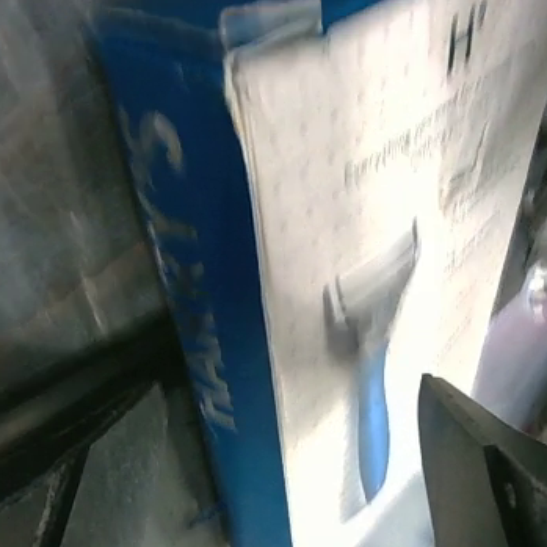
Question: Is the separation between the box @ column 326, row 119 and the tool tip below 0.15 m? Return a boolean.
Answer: true

